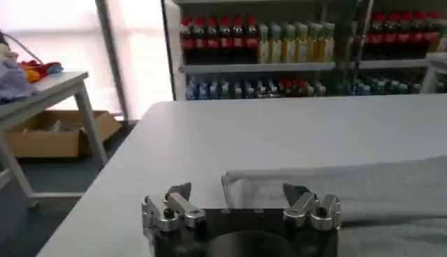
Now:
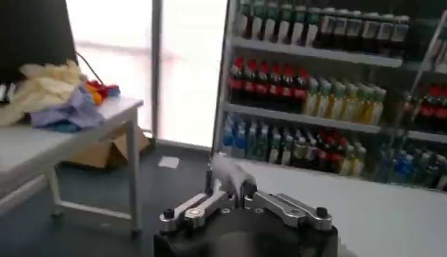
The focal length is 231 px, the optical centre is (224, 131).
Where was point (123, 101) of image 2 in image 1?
[67, 76]
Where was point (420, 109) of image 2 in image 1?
[369, 38]
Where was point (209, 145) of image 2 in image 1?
hidden
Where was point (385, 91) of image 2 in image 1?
[334, 26]
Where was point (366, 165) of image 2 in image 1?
hidden
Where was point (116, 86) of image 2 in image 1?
[57, 63]
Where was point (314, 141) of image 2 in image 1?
[275, 88]
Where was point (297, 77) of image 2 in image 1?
[247, 25]
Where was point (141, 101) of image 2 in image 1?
[86, 72]
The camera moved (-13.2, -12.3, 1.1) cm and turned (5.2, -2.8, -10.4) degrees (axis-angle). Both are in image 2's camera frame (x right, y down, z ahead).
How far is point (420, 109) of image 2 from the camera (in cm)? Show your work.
Match in image 1: (369, 38)
Lens distortion: small
Corrected for the turn = (369, 38) rotated by (-5.2, 2.8, 10.4) degrees = (394, 87)
Shift in x = 394 - 420 = -26 px
Pixels from centre = 394 - 224 = 170 px
Depth = (focal length * move right - pixels from centre * move ahead) / shift = (231 * (-13.2) - 170 * 1.1) / (-26) = (-3049.2 - 187) / (-26) = -3236.2 / (-26) = 124.5 cm
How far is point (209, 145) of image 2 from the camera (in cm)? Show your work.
Match in image 1: hidden, so can't triangulate
Depth by eye: about 212.3 cm
